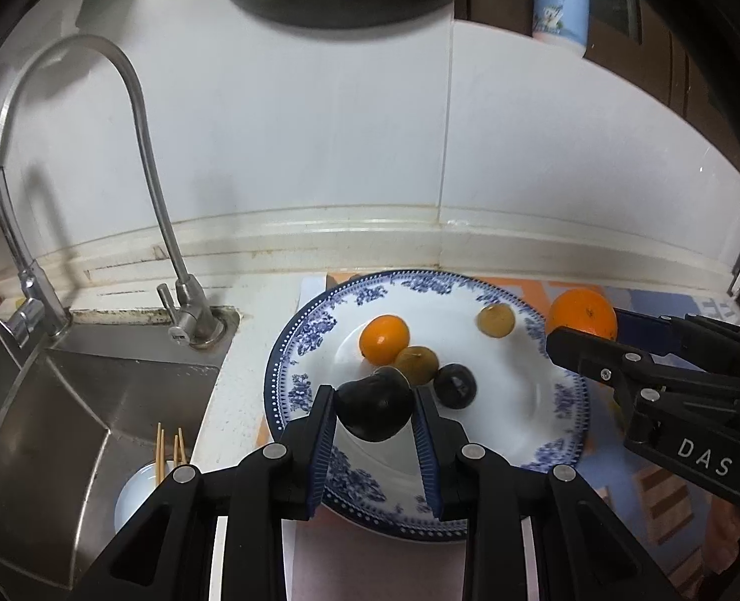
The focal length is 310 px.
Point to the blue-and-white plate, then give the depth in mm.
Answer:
(552, 457), 135 mm

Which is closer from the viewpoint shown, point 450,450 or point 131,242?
point 450,450

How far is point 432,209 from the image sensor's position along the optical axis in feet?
0.92

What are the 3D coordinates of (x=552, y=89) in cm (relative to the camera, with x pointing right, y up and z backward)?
(16.4, 19.6, -19.4)

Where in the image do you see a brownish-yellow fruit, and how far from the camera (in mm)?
(417,364), 177 mm

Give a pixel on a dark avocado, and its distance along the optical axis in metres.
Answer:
[375, 405], 0.103 metres

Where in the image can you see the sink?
(78, 402)

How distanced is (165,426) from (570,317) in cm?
26.1

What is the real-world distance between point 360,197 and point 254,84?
146 millimetres

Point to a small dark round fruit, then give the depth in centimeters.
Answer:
(455, 385), 16.6 centimeters

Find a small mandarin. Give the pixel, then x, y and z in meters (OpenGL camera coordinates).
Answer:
(384, 339), at (0.009, -0.024, -0.190)

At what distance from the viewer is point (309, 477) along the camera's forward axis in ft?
0.22

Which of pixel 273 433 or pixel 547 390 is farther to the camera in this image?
pixel 547 390

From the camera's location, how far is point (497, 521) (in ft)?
0.15

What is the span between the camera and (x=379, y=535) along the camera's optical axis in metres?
0.12

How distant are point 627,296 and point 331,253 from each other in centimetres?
34.2

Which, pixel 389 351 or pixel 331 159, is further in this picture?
pixel 331 159

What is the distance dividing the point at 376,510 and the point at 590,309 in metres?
0.14

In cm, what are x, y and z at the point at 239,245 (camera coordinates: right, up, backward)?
(-13.0, 5.6, -28.4)

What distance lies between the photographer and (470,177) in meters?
0.26

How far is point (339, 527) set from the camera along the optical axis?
0.12 m

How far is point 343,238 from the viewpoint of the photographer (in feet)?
0.93

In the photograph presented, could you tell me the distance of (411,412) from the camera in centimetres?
10.9
